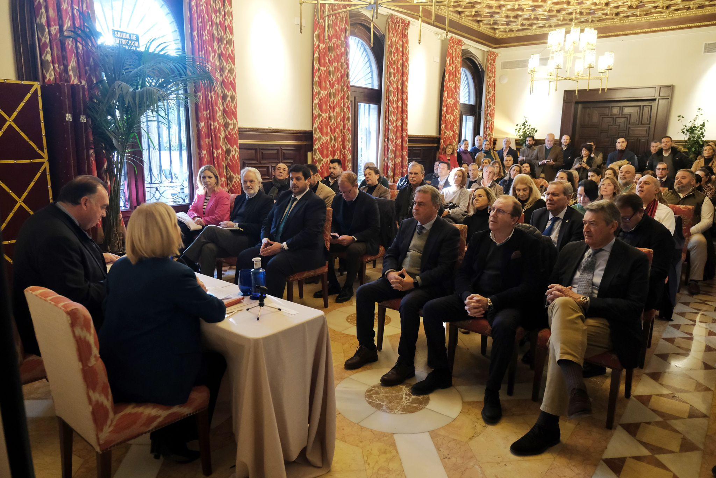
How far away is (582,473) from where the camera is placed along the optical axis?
2.21 m

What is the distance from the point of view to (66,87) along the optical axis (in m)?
3.97

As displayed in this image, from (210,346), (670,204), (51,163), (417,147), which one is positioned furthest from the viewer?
(417,147)

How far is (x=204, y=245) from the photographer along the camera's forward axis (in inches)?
170

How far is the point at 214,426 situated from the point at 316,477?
2.16 ft

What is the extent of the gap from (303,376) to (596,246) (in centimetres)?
177

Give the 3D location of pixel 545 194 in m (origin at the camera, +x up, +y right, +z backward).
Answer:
(0.35, 1.47, -3.72)

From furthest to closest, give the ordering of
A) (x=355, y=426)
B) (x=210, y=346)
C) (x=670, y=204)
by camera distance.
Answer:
(x=670, y=204) → (x=355, y=426) → (x=210, y=346)

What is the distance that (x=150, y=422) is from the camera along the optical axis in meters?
1.90

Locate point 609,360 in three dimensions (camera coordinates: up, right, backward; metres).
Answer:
(-0.64, 1.32, -2.49)

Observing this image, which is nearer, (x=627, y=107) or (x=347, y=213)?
(x=347, y=213)

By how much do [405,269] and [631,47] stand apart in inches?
386

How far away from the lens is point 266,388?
1.93 metres

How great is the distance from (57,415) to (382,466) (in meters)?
1.45

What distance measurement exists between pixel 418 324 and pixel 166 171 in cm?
397

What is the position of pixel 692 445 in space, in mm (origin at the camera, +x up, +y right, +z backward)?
(-1056, 1711, -2434)

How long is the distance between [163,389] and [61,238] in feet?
3.02

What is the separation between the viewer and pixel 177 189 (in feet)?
19.1

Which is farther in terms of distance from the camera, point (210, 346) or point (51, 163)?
point (51, 163)

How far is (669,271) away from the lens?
11.2ft

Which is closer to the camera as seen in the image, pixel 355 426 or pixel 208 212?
pixel 355 426

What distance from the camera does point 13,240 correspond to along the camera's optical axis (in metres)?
3.87

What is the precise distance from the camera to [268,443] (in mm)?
1975
